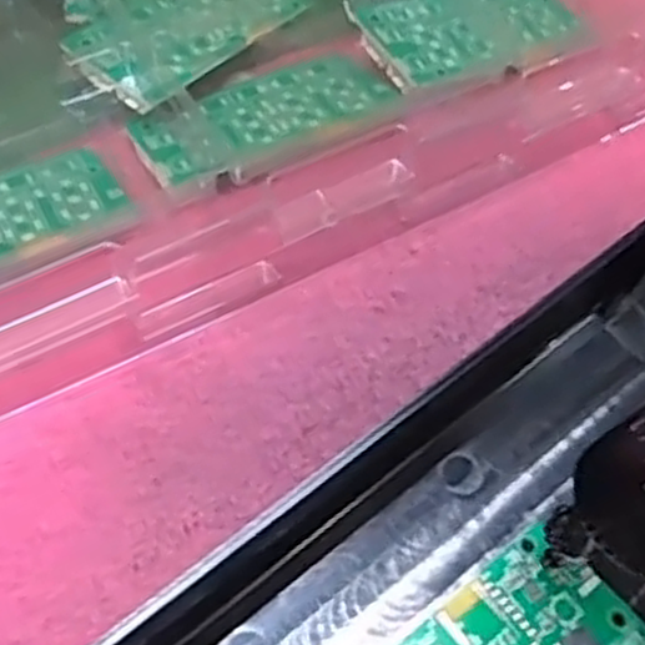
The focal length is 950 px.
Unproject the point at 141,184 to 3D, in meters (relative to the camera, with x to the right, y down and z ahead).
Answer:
(-0.062, -0.047, 0.318)

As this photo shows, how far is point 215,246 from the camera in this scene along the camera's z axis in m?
0.312

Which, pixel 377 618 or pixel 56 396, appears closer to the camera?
pixel 377 618

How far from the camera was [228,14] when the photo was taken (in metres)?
0.360

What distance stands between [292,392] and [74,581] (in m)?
0.084

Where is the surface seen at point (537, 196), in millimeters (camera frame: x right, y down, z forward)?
(77, -45, 342)

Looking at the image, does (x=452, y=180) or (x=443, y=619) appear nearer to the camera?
(x=443, y=619)

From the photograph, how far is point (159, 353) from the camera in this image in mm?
296

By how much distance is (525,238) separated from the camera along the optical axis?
1.093ft

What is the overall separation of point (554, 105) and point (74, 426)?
20.1cm

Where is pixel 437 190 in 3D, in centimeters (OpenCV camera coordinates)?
(4.0, -4.7, 33.3)

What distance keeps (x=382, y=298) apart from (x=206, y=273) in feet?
0.193

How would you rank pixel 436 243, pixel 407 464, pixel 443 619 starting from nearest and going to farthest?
pixel 443 619
pixel 407 464
pixel 436 243

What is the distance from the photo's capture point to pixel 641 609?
0.260 m

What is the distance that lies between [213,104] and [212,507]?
153mm

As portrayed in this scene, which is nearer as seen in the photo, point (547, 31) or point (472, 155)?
point (472, 155)

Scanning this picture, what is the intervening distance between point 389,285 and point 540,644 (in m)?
0.121

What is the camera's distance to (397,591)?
26.3cm

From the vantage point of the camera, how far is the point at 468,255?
0.328 m

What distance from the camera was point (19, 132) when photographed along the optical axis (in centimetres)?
33.2

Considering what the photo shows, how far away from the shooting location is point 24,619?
0.251 metres

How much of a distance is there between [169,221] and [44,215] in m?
0.041

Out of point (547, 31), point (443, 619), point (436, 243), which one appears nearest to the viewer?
point (443, 619)
